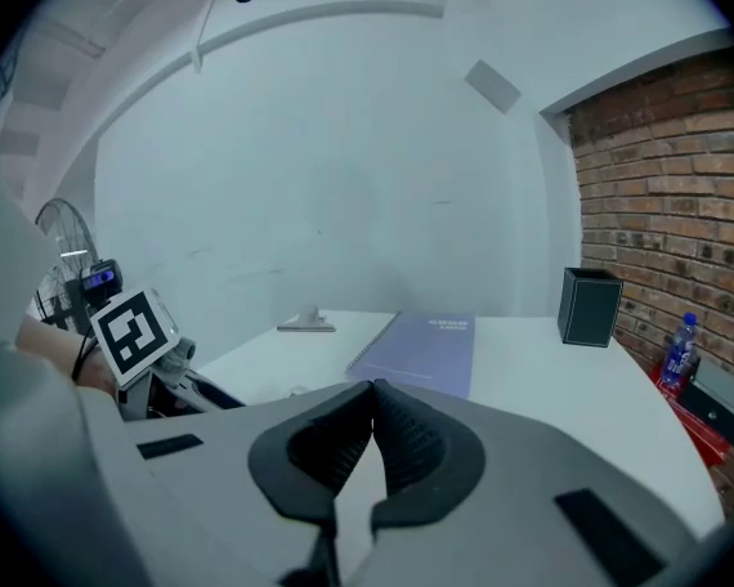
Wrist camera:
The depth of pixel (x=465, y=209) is 28.5in.
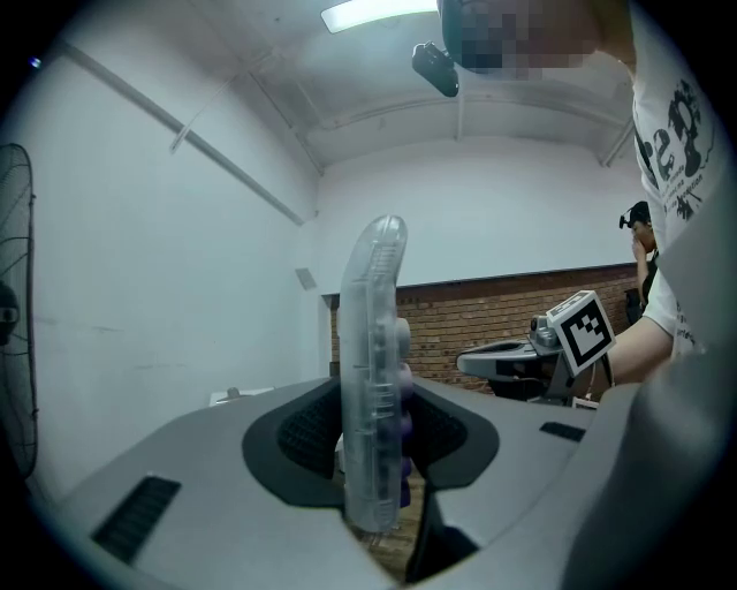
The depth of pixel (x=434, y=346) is 62.2in.
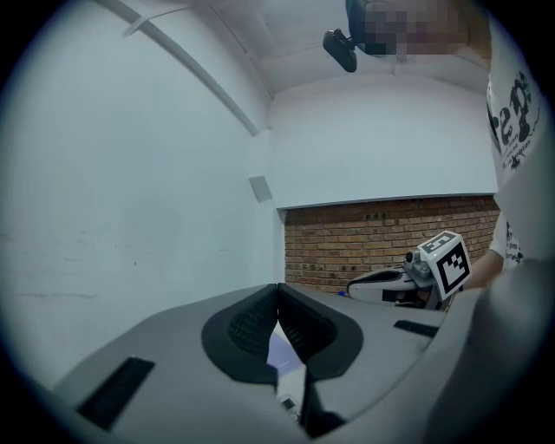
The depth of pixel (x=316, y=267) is 46.1in.
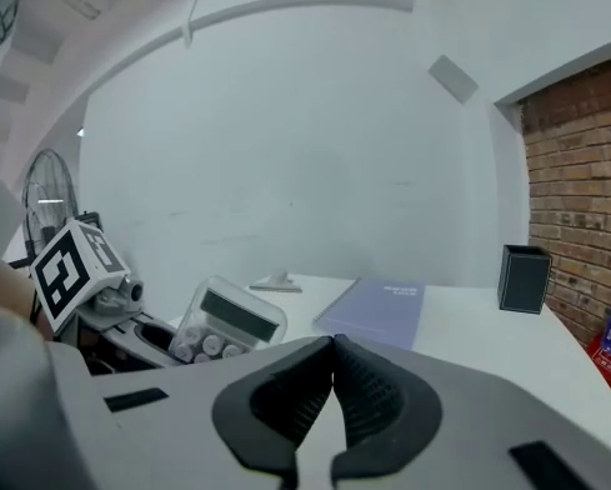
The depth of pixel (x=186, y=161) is 34.1in.
